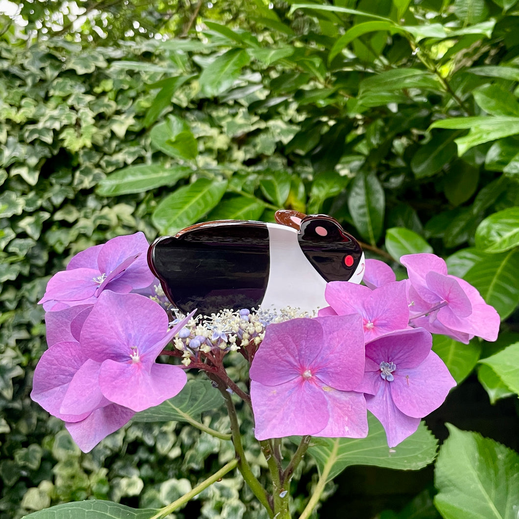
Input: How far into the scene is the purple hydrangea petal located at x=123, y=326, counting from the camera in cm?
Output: around 18.5 centimeters
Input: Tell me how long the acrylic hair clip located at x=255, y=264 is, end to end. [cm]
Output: around 8.9 centimeters
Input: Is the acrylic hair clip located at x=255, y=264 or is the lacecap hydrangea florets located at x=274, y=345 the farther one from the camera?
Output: the acrylic hair clip
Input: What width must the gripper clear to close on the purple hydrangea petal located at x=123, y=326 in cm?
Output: around 3.2 centimeters
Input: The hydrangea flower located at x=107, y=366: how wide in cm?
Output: around 5.4 centimeters
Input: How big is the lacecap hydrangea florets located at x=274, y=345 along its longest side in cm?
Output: around 16.7 centimeters
